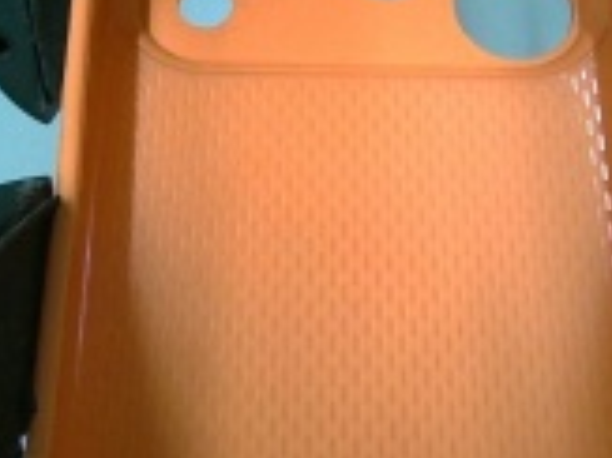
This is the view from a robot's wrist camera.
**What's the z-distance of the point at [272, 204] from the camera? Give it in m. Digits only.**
0.097

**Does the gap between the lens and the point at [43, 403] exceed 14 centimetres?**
No.

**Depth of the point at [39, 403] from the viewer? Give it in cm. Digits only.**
8.6

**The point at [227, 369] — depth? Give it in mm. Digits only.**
93

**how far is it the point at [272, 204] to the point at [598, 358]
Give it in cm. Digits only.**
4.1

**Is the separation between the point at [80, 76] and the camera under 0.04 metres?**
No.

